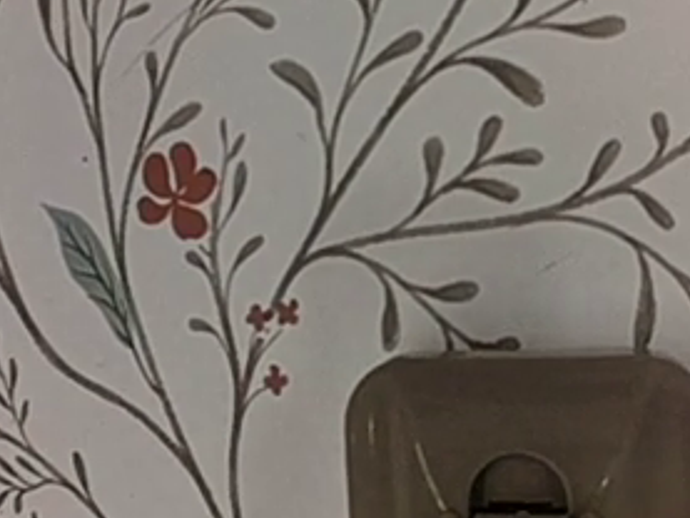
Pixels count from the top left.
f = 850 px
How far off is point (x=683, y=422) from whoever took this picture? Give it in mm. Point (x=683, y=422) sits 101 millimeters from the camera.
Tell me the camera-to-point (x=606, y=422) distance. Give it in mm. The distance from the camera to point (x=606, y=422) is 100 millimeters.
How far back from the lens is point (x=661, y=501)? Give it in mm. Point (x=661, y=501) sits 99 millimeters from the camera.
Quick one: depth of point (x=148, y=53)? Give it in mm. Point (x=148, y=53) is at a depth of 146 millimeters.
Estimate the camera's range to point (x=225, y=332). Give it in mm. Measured from the camera, point (x=225, y=332) is 139 millimeters away.
